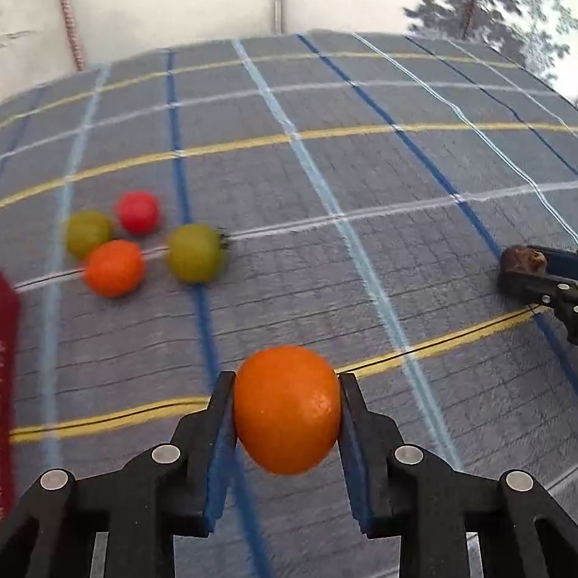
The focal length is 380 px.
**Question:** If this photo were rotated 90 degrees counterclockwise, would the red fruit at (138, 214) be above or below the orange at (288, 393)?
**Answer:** Below

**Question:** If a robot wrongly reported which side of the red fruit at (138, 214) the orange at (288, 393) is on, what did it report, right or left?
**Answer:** Left

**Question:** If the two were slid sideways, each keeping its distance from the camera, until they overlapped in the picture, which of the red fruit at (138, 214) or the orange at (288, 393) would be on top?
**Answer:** The orange

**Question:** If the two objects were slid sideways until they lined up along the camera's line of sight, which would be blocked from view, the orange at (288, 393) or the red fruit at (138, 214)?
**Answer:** The red fruit

